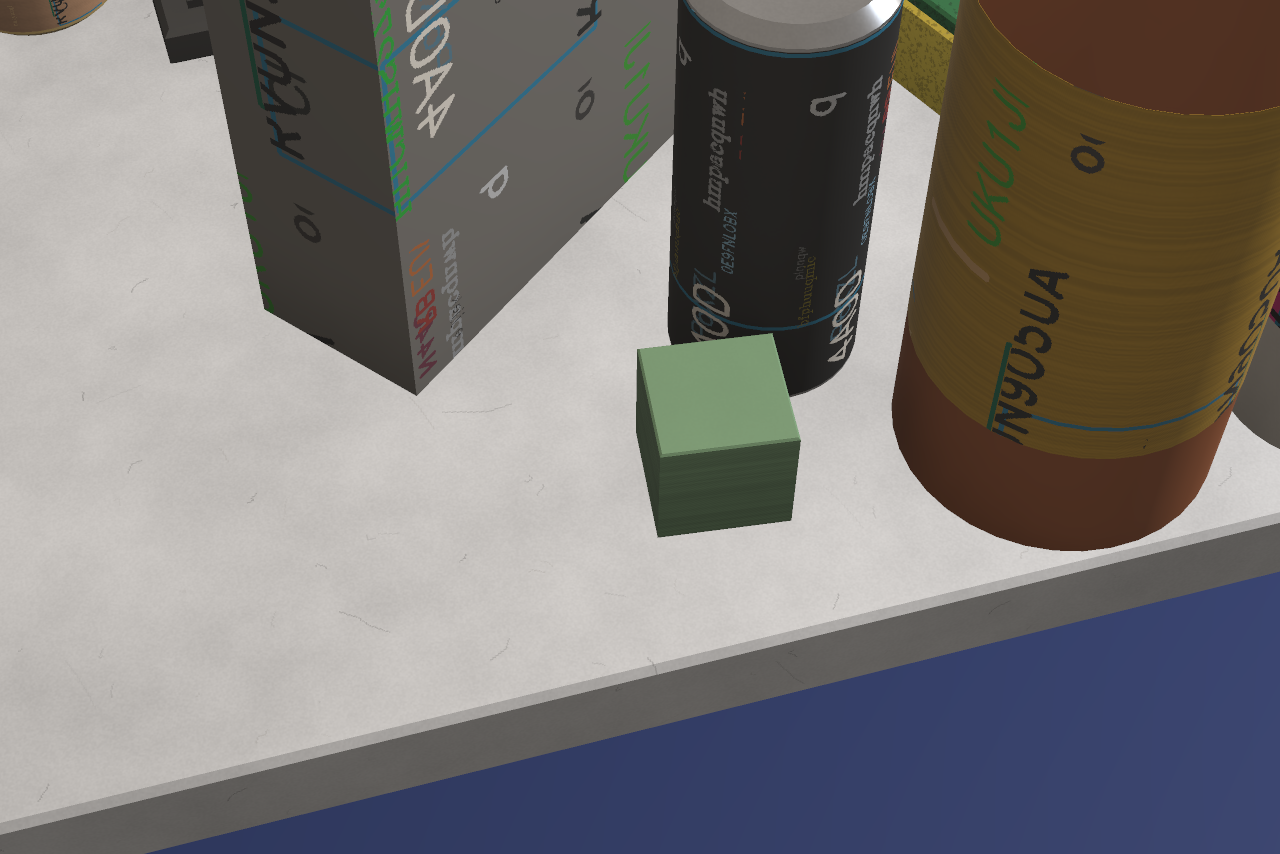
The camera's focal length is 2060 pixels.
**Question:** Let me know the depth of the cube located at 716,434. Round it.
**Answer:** Roughly 52 cm from the viewpoint.

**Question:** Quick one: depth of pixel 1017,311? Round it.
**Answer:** Maybe 48 cm.

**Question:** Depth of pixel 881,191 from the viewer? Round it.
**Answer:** Pixel 881,191 sits about 62 cm away.

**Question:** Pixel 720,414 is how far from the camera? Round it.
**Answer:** Around 52 cm.

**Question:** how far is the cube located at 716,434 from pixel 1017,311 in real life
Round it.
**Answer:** They're about 8 cm apart.

